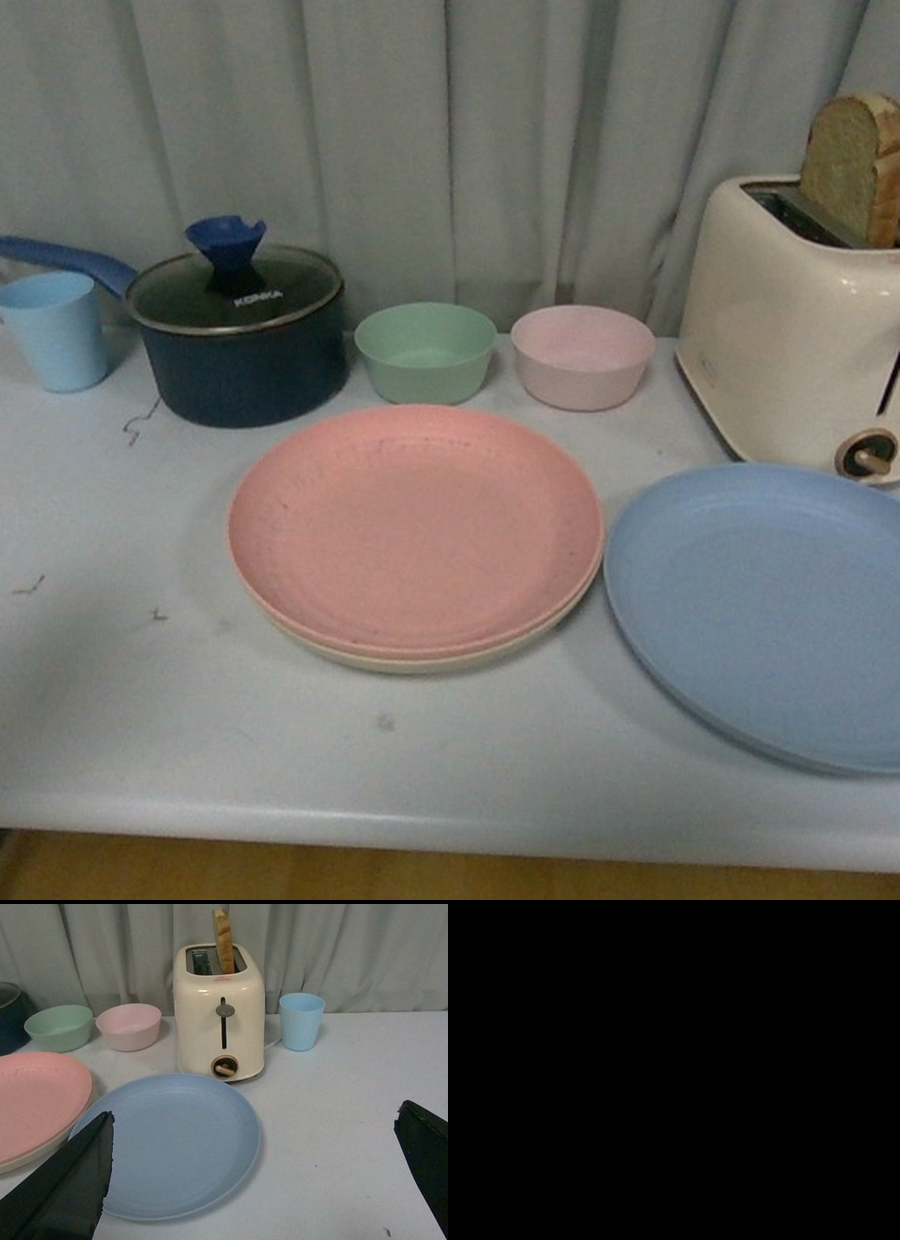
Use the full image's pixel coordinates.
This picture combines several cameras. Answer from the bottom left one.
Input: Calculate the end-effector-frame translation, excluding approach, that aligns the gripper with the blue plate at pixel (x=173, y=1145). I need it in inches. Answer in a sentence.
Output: To face the blue plate at pixel (x=173, y=1145) head-on, the hand should translate 2.2 inches left and 10.2 inches down.
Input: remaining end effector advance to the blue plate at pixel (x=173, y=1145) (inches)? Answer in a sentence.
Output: In the pointing direction, the distance still to close between the jaws and the blue plate at pixel (x=173, y=1145) is 8.8 inches.
